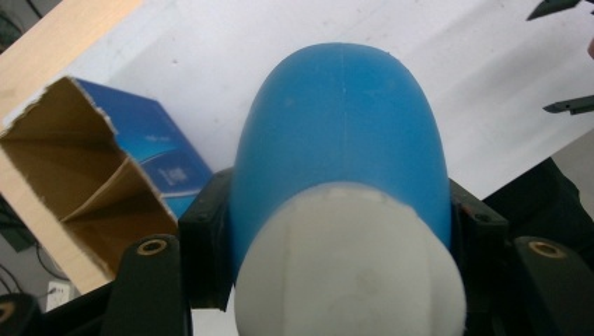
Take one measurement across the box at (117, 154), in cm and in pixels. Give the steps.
True size ≈ 18.1 cm
Edge pixels: (49, 209), (167, 115)
Size in pixels = √((167 − 49)² + (209 − 115)²) = 151 px
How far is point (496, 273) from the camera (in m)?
0.07
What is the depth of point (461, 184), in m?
0.43
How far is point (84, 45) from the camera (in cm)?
44.1
